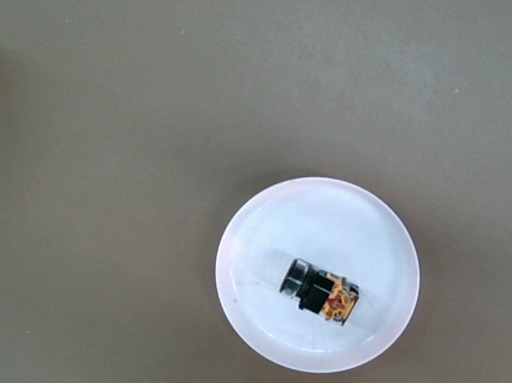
Input: Please work out how wide the white plate is.
Output: 18.4 centimetres
Input: From where this photo was taken, how far away is the white plate?
Output: 43.4 centimetres
